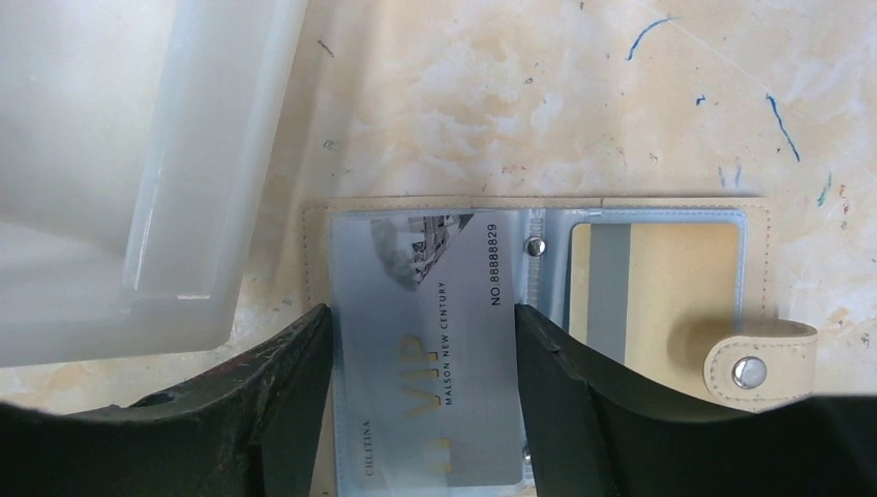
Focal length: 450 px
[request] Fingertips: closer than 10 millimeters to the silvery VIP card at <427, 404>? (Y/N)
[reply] N.
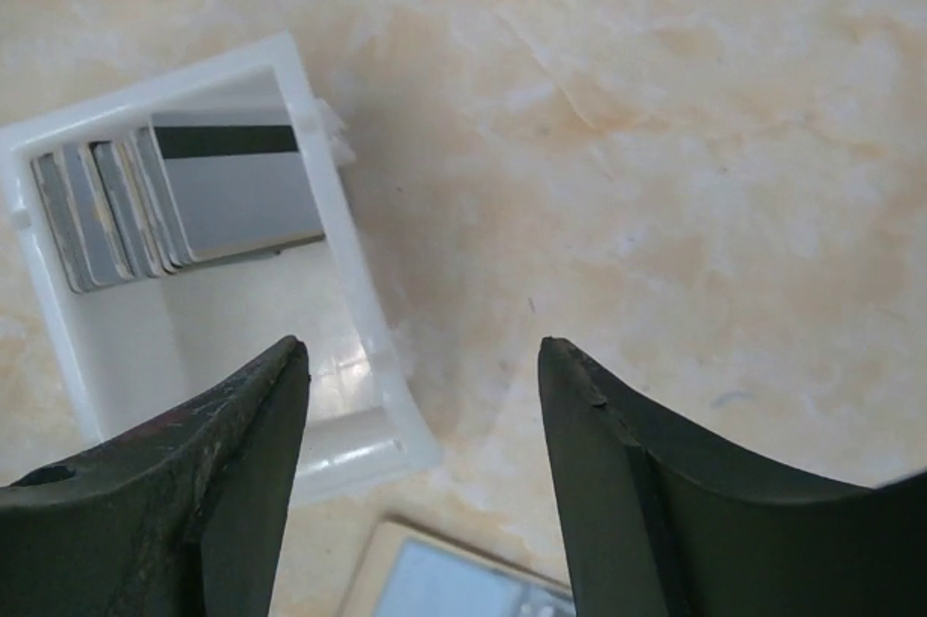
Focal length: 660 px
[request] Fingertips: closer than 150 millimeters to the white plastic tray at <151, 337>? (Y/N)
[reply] N.
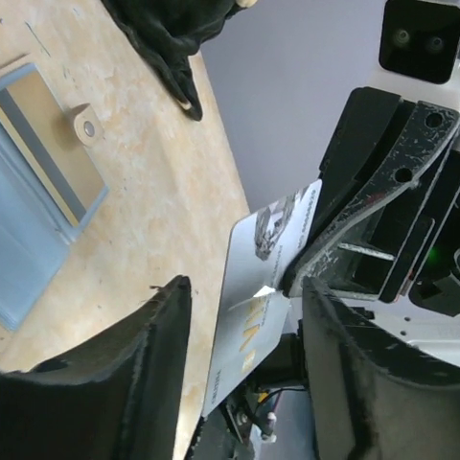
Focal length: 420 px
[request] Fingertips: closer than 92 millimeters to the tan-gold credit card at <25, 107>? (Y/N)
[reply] N.
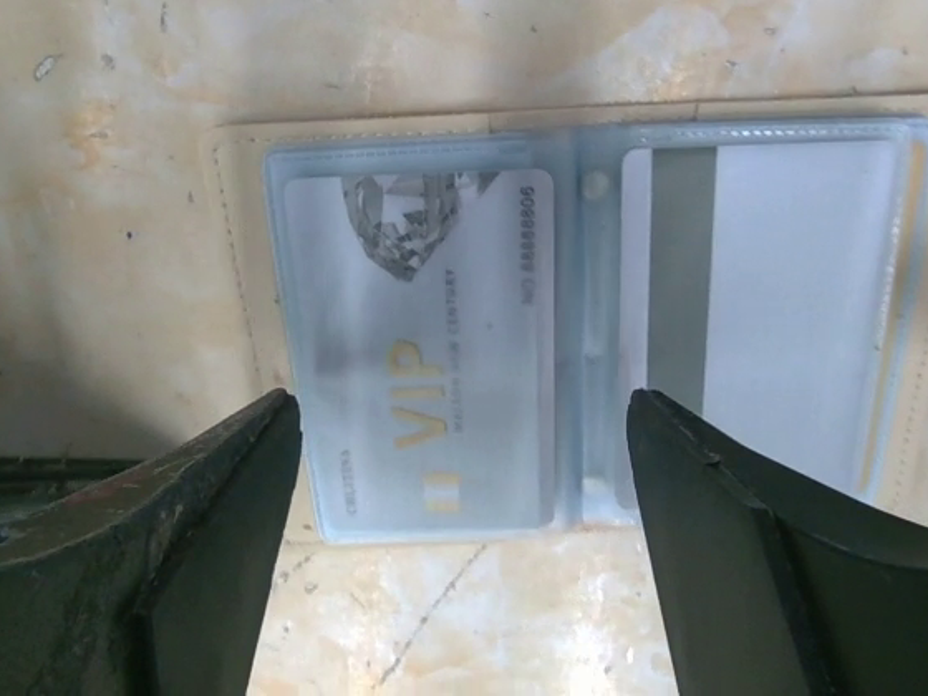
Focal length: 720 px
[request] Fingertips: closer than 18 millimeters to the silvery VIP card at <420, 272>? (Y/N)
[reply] N.
